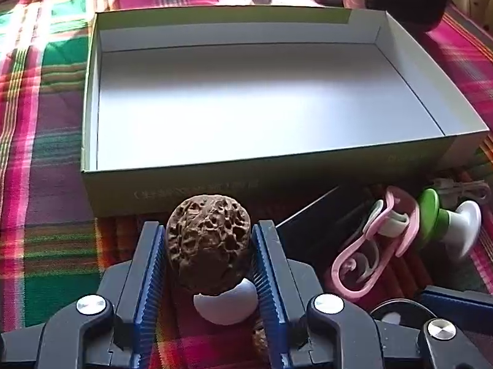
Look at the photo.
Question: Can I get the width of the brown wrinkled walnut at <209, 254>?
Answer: 2.4 centimetres wide.

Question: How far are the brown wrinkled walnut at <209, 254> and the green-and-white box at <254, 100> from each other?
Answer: It comes to 15.9 centimetres.

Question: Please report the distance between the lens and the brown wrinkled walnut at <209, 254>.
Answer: 10.0 centimetres from the camera.

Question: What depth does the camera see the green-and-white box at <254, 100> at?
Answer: Its depth is about 24.6 centimetres.

